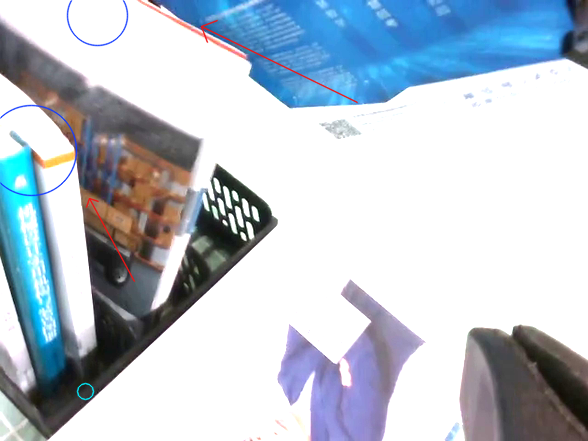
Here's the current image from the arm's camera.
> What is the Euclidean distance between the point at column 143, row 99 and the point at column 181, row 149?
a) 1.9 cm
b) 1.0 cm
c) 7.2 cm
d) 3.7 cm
d
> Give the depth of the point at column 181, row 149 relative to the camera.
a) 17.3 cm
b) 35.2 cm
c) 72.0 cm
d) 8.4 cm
b
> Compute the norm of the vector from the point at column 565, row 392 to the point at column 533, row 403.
1.0 cm.
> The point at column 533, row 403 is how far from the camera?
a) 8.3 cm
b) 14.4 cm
a
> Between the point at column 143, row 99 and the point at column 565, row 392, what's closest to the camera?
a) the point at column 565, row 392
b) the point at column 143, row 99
a
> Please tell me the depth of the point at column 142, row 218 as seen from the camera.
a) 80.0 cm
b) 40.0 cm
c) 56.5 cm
b
